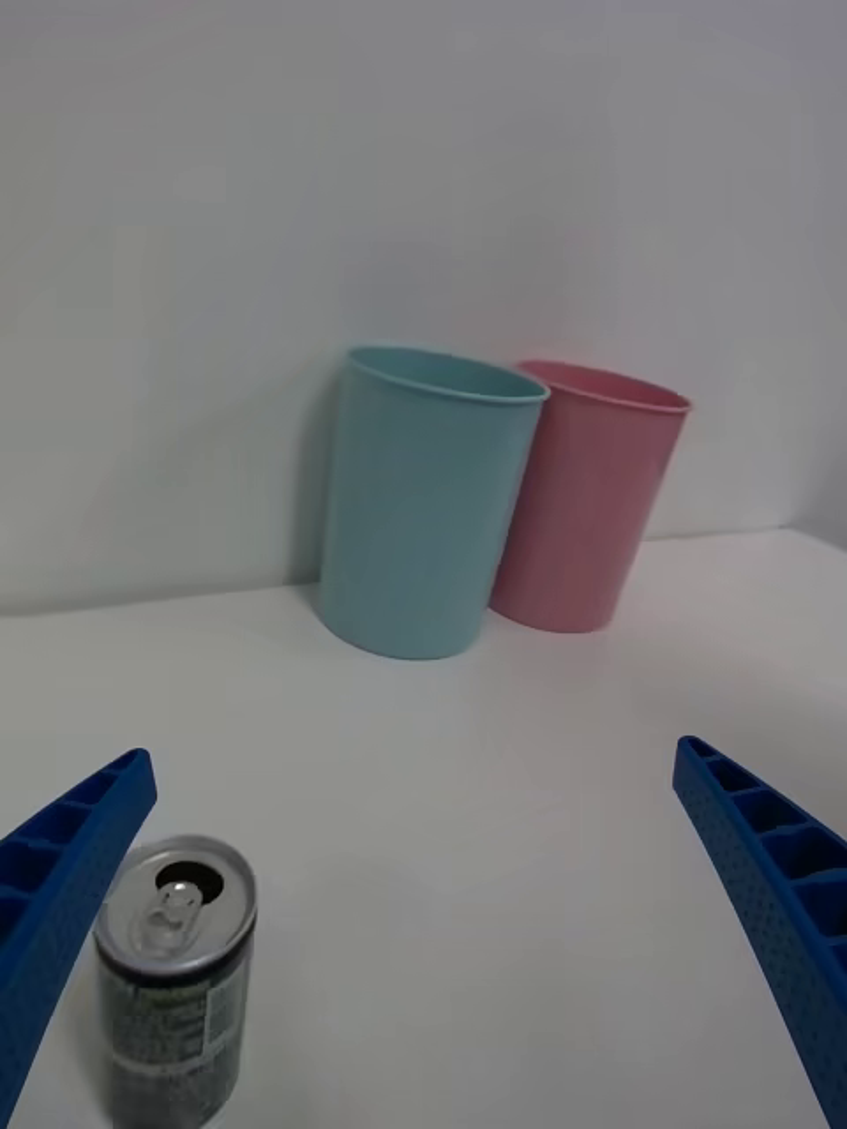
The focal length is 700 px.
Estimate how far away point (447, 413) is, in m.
0.483
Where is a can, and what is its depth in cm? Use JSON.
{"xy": [175, 942], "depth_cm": 21.9}
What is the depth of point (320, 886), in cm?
35.4
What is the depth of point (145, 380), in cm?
50.7
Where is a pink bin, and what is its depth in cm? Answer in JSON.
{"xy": [595, 468], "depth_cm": 58.7}
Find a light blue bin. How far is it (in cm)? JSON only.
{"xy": [424, 480], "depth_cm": 50.7}
